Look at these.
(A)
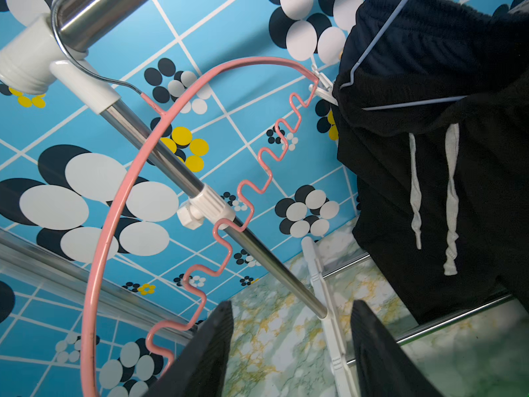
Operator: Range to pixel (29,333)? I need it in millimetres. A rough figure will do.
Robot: Somewhere near 429mm.
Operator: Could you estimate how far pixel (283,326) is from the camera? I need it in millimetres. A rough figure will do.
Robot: About 537mm from the camera.
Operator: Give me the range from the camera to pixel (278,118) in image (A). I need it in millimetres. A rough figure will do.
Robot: It's roughly 426mm from the lens.
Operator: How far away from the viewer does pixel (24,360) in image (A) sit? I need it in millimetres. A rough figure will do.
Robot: The camera is 411mm from pixel (24,360) in image (A).
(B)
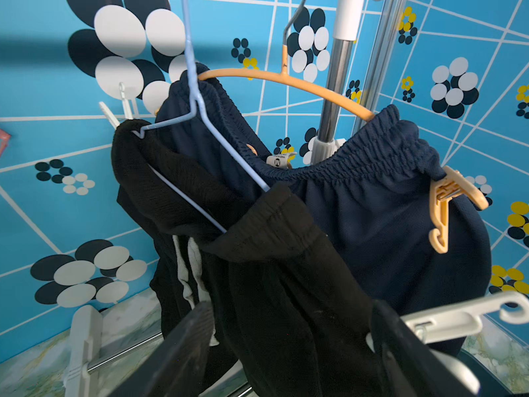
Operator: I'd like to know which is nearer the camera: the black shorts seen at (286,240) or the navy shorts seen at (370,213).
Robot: The black shorts.
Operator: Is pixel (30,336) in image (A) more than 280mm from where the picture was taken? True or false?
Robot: true
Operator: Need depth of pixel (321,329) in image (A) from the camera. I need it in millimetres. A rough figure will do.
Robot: Looks like 485mm.
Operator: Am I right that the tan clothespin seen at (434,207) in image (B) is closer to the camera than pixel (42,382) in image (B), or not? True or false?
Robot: true
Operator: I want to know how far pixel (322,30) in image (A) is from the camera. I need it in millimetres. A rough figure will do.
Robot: The camera is 359mm from pixel (322,30) in image (A).
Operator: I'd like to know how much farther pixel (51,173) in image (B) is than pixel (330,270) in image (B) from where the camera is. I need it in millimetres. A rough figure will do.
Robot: Roughly 227mm.
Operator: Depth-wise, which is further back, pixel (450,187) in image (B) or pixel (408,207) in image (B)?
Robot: Pixel (408,207) in image (B), by depth.
